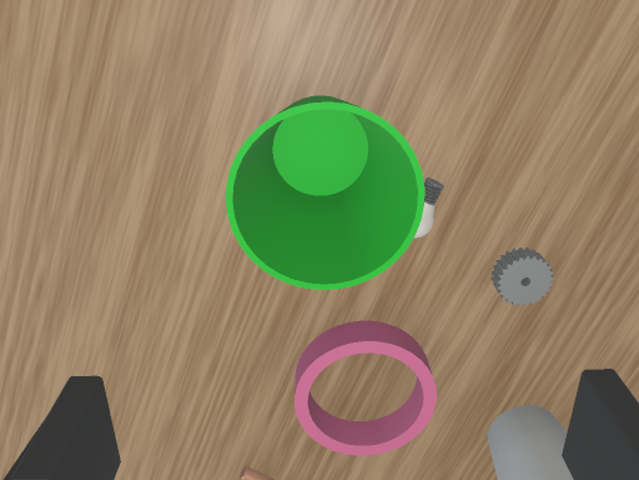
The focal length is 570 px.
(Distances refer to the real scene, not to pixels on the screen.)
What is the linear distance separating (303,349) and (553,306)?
0.550ft

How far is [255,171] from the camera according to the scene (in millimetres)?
286

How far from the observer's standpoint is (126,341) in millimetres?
380

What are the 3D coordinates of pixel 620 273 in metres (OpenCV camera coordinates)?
(0.194, 0.021, 0.368)

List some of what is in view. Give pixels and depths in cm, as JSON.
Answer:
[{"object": "gear", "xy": [522, 276], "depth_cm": 35.3}, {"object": "cup", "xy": [325, 194], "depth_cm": 33.8}, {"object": "bulb", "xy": [429, 200], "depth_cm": 32.8}]

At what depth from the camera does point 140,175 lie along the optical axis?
1.097 ft

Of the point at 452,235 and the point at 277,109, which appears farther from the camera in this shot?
the point at 452,235

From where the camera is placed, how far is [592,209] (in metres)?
0.350

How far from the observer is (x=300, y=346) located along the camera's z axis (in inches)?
15.17

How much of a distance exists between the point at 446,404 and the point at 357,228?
180 mm

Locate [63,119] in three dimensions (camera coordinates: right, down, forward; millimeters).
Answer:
(-143, -67, 320)

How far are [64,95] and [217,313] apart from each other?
15.8 centimetres

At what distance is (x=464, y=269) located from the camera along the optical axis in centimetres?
36.5

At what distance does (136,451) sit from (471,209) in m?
0.293

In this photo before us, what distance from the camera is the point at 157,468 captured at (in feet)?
1.397

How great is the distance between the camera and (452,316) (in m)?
0.379

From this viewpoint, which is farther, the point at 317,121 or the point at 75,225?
the point at 75,225

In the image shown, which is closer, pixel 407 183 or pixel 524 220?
pixel 407 183
